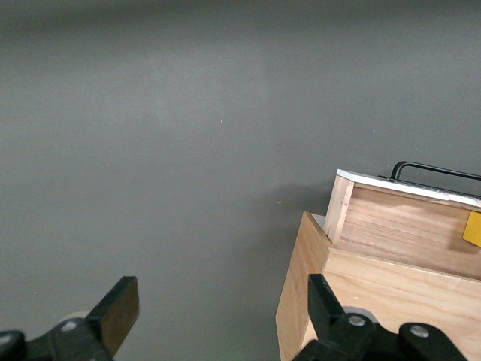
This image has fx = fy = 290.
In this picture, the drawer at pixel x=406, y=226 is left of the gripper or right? right
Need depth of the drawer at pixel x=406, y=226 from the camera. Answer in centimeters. 48.0
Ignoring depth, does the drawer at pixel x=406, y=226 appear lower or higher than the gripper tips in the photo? higher
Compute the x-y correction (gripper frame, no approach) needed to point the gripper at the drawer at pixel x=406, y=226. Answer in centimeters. 28.1 to the right / 3.7 down
